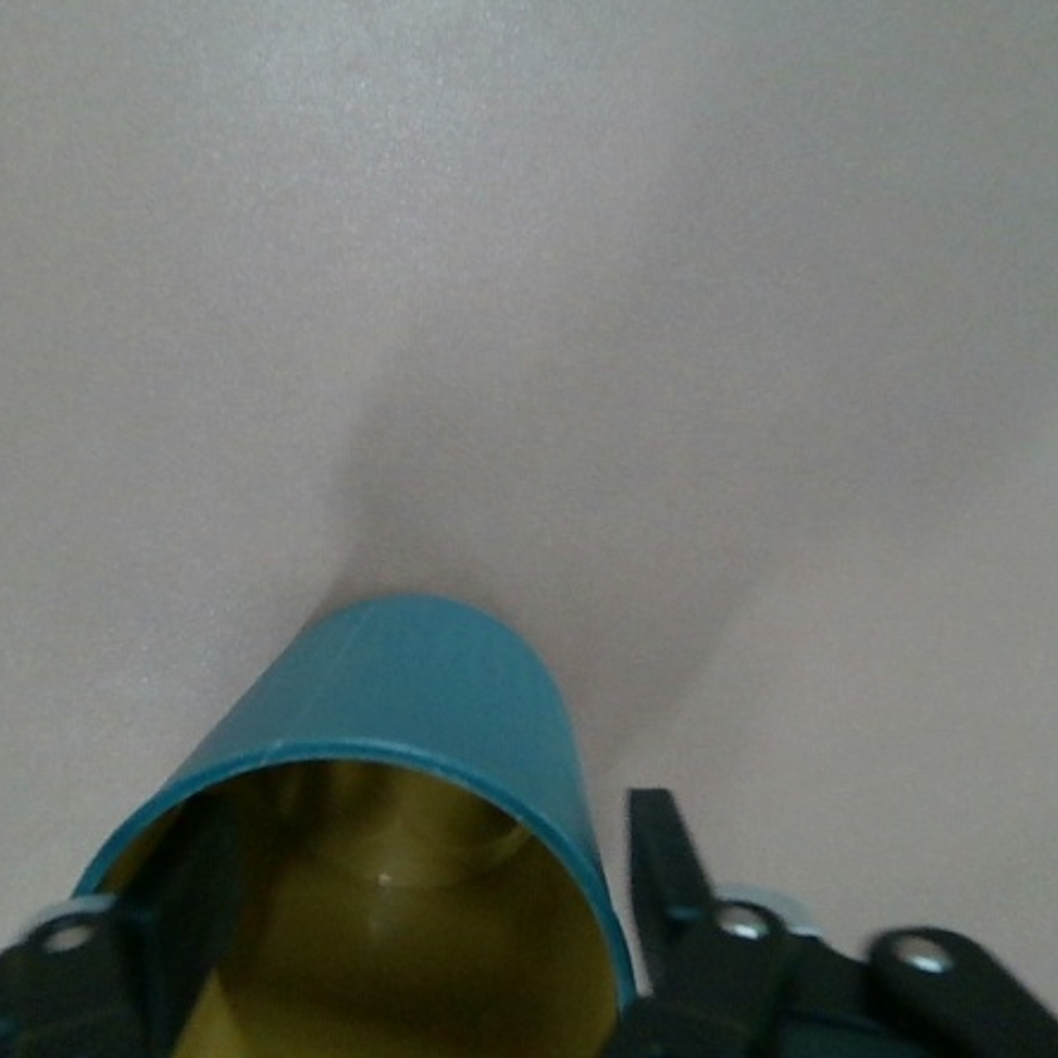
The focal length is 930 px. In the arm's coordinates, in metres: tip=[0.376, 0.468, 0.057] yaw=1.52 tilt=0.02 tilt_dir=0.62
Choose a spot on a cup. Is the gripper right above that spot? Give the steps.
Cup: at (415, 711)
Going straight down, the gripper lands at: (441, 704)
Error right in the image ~ -0.001 m
Error up in the image ~ 0.027 m
Image right, in the arm's axes = (cos(yaw), sin(yaw)) = (cos(1.52), sin(1.52)) = (0.051, 0.999)
Image up, in the arm's axes = (-sin(yaw), cos(yaw)) = (-0.999, 0.051)
Move = error right * image right + error up * image up = -0.001 * (0.051, 0.999) + 0.027 * (-0.999, 0.051) = (-0.027, 0.000) m
Target = tip + move = (0.376, 0.468) + (-0.027, 0.000) = (0.349, 0.468) m
Distance to move = sqrt((-0.027)**2 + 0.000**2) = 0.027 m
Lined up (within 0.02 m)? 0.027 >= 0.02, so no
